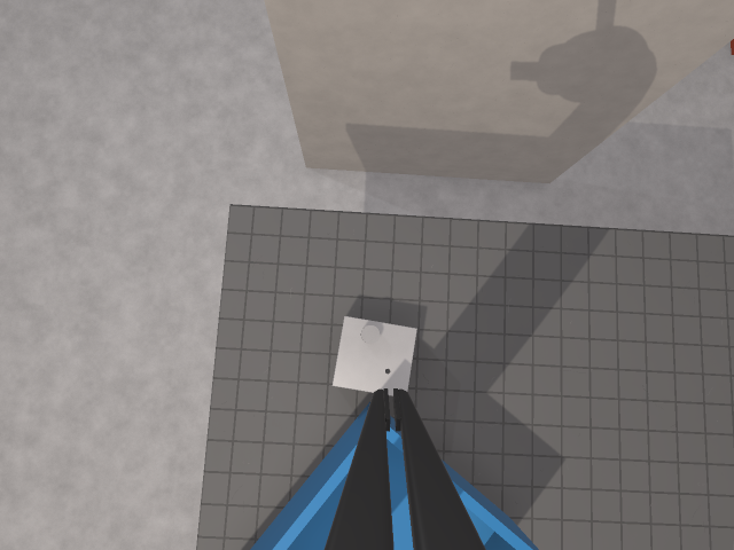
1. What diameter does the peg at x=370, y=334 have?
19 mm
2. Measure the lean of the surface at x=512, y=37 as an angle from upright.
0 degrees
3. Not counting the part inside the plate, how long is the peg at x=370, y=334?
11 mm
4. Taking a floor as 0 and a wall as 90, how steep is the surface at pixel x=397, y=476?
0 degrees
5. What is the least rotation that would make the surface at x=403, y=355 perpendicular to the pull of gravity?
0 degrees
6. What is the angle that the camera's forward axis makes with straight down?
8 degrees
